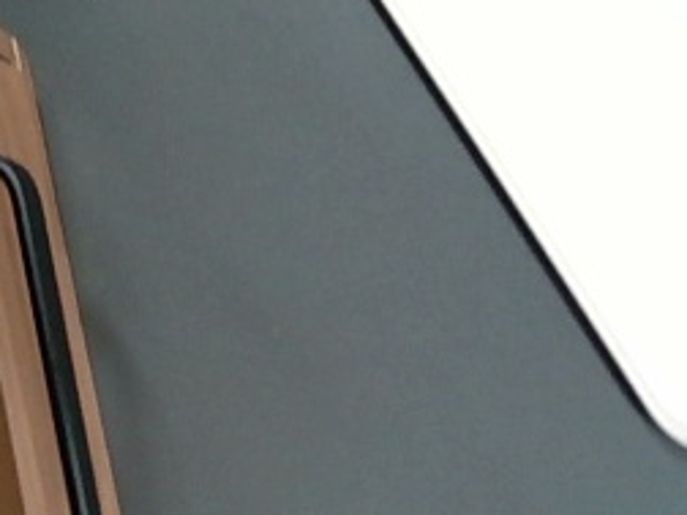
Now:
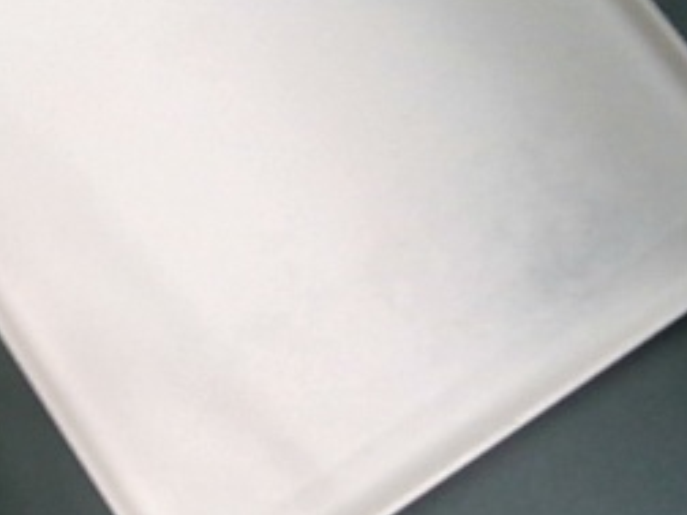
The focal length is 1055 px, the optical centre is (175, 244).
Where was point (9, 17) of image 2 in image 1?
out of view
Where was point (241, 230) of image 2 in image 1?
out of view
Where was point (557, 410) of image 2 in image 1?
out of view
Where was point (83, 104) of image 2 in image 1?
out of view
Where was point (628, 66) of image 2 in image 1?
out of view
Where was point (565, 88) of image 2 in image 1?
out of view
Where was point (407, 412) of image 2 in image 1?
out of view
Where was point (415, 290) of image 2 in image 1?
out of view
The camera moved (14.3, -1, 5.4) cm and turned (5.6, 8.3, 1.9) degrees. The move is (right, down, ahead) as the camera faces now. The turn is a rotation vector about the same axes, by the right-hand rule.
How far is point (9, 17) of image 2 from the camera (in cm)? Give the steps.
Match in image 1: out of view, so can't triangulate
Estimated depth ≈ 42.4 cm
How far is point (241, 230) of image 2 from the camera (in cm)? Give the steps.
Match in image 1: out of view, so can't triangulate
Estimated depth ≈ 40.5 cm
